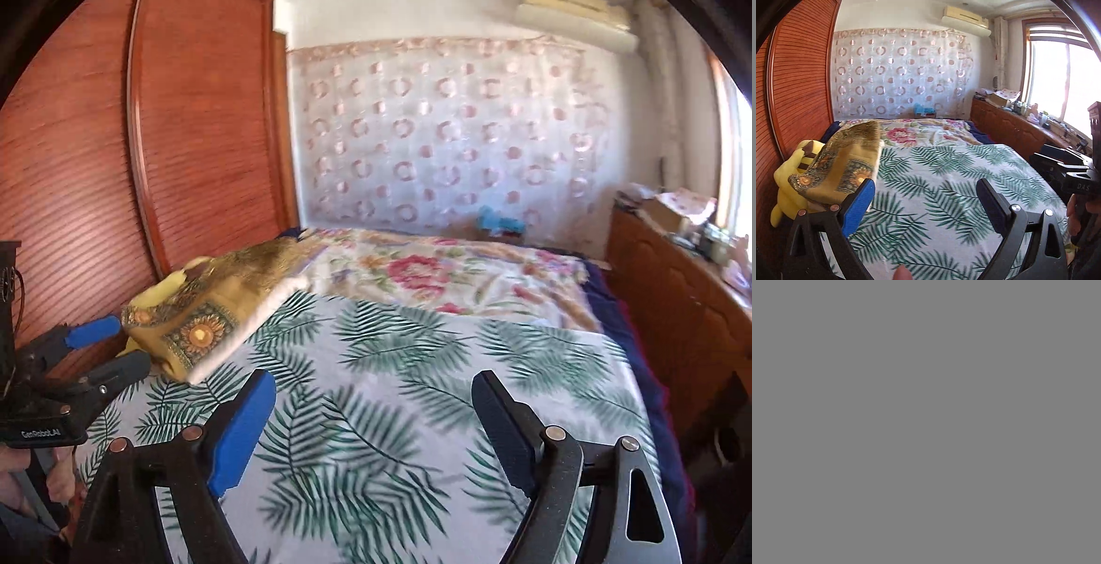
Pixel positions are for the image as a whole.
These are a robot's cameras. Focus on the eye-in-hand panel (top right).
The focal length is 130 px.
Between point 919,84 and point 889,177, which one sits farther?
point 919,84

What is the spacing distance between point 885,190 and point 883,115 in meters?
1.786

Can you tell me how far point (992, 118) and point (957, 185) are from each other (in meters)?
1.628

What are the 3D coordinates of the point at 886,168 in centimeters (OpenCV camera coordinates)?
(-10.2, 6.1, 34.2)

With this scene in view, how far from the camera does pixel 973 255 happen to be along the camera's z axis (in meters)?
0.161

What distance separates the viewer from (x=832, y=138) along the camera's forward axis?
1.137 feet

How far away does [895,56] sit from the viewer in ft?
4.996

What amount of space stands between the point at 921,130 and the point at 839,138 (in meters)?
0.815

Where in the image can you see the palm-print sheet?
[950, 183]

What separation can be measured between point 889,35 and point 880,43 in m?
0.165

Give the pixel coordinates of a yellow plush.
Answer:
(788, 172)

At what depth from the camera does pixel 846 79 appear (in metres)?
1.514

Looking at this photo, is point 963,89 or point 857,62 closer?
point 857,62

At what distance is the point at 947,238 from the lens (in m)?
0.195

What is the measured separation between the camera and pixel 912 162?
372mm

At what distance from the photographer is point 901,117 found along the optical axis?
77.38 inches

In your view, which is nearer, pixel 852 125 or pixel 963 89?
pixel 852 125

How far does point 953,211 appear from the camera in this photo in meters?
0.247

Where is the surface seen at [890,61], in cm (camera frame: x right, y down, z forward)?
(-48.0, -116.3, 154.6)
